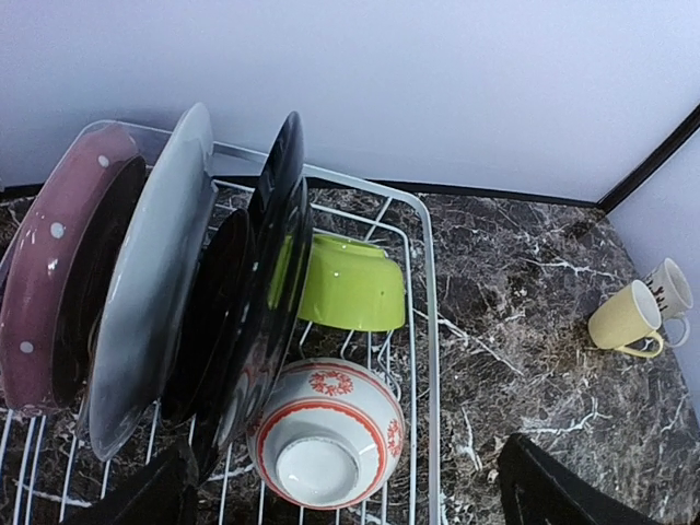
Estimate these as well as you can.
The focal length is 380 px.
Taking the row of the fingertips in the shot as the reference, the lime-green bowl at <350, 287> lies above it.
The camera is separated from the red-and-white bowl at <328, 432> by 20.1 centimetres.
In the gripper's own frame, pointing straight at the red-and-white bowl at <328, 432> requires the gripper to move down.
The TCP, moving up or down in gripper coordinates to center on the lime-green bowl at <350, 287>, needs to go 2.8 centimetres down.
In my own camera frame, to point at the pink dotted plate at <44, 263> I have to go up.
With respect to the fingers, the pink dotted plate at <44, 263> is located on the left.
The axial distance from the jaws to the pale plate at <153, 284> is 5.0 centimetres.
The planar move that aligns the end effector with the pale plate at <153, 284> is 7.2 centimetres to the left and 2.8 centimetres up.
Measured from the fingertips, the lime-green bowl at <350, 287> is 16.0 centimetres away.
